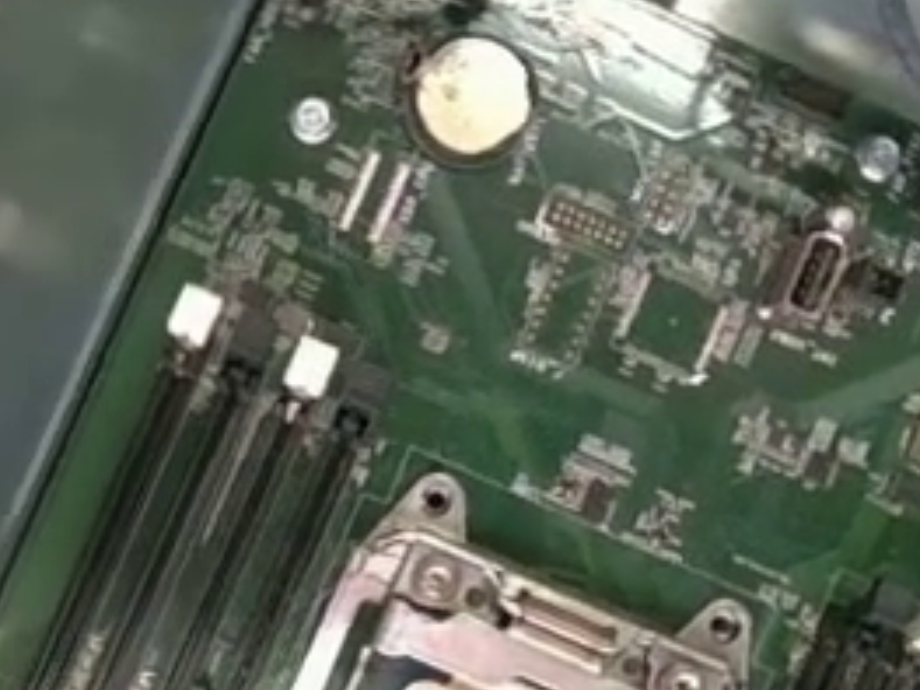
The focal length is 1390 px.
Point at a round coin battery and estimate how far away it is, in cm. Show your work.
Position in the image: (463, 92)
Edges: (472, 36), (472, 159)
Span in the image = 159 - 36 = 123 px
Actual span ≈ 2.1 cm
Depth = focal length · actual span / span in the image = 1390 · 2.1 / 123 = 23.7 cm
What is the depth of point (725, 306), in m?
0.246
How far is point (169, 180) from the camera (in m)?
0.237
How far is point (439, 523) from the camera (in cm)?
24.2
